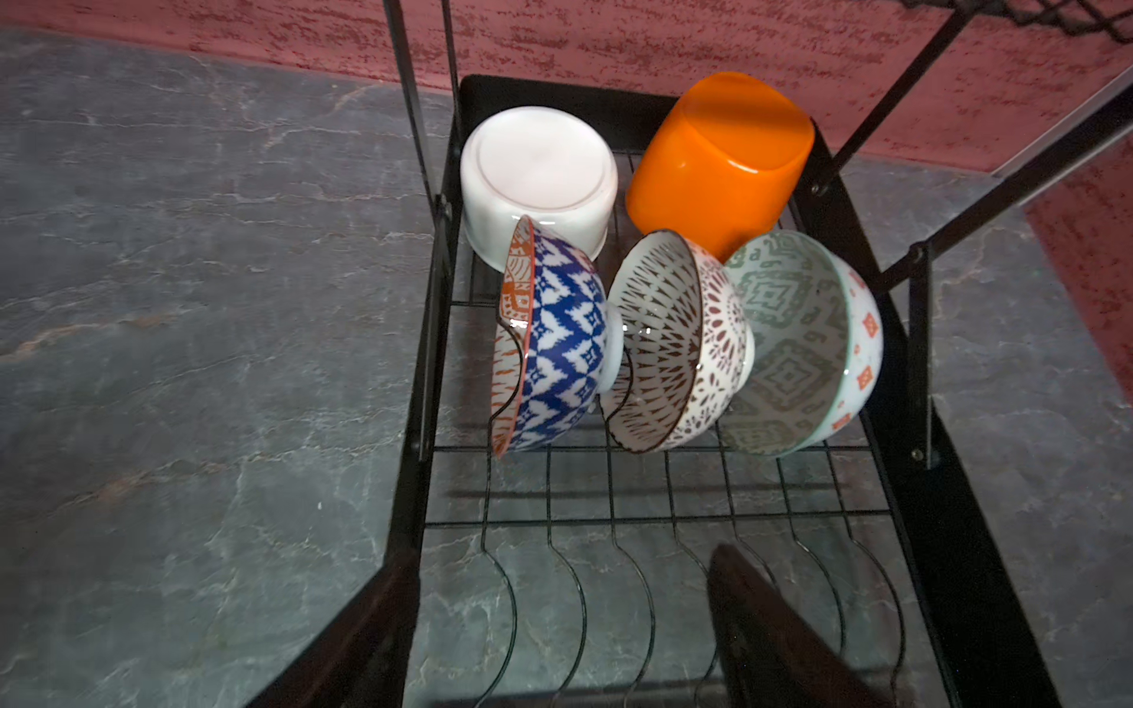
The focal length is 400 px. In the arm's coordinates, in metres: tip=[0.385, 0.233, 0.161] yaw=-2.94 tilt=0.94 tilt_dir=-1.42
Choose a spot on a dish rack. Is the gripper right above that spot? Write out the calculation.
Dish rack: pixel (564, 539)
Where the gripper would land: (538, 567)
Offset right in the image ≈ 0.015 m
Offset up in the image ≈ 0.013 m
Image right, in the arm's axes = (cos(yaw), sin(yaw)) = (cos(-2.94), sin(-2.94)) = (-0.980, -0.200)
Image up, in the arm's axes = (-sin(yaw), cos(yaw)) = (0.200, -0.980)
Move = offset right × image right + offset up × image up = 0.015 × (-0.980, -0.200) + 0.013 × (0.200, -0.980) = (-0.012, -0.016) m
New position = tip + move = (0.385, 0.233) + (-0.012, -0.016) = (0.373, 0.217) m
Distance to move = √((-0.012)² + (-0.016)²) = 0.02000 m
Lined up (within 0.02 m)? 0.02000 ≥ 0.02, so no
